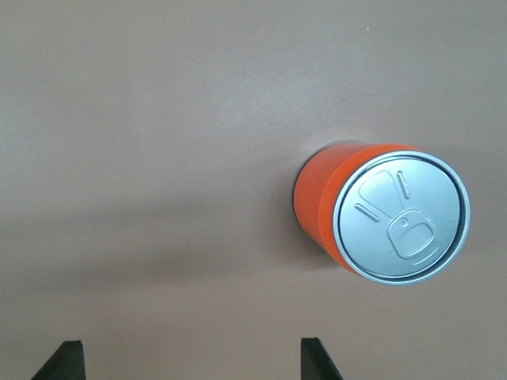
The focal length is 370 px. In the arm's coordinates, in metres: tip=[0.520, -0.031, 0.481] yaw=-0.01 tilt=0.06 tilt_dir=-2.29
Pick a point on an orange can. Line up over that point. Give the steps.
Orange can: pixel (384, 208)
Where the gripper would land: (219, 199)
Error right in the image ≈ 0.202 m
Error up in the image ≈ 0.014 m, ignoring height (the point only appears below the landing spot because of the viewpoint)
Image right, in the arm's axes = (cos(yaw), sin(yaw)) = (cos(-0.01), sin(-0.01)) = (1.000, -0.010)
Image up, in the arm's axes = (-sin(yaw), cos(yaw)) = (0.010, 1.000)
Move = error right * image right + error up * image up = 0.202 * (1.000, -0.010) + 0.014 * (0.010, 1.000) = (0.202, 0.012) m
Goal = tip + move = (0.520, -0.031) + (0.202, 0.012) = (0.722, -0.019) m
Distance to move = sqrt(0.202^2 + 0.012^2) = 0.202 m
Lined up already (within 0.02 m)? 0.202 >= 0.02, so no
